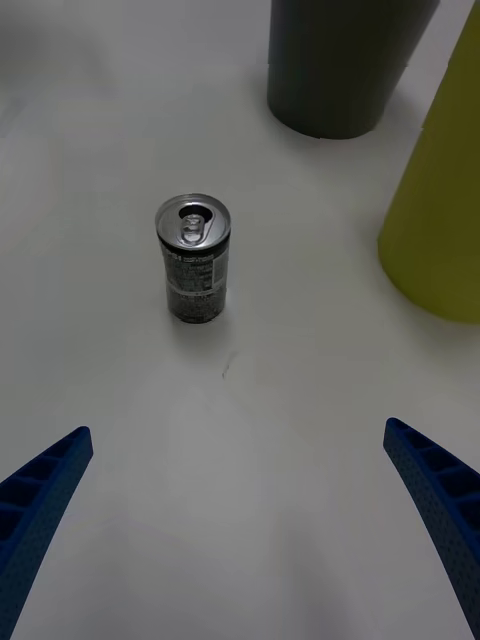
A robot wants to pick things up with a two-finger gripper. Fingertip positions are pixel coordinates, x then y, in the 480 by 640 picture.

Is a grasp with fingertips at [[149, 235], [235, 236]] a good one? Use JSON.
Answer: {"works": true}

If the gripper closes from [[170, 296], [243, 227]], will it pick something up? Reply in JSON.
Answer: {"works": true}

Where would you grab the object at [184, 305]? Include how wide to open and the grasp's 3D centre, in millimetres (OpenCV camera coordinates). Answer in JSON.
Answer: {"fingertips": [[143, 247], [241, 250]], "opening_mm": 73, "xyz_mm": [-32, -55, 295]}

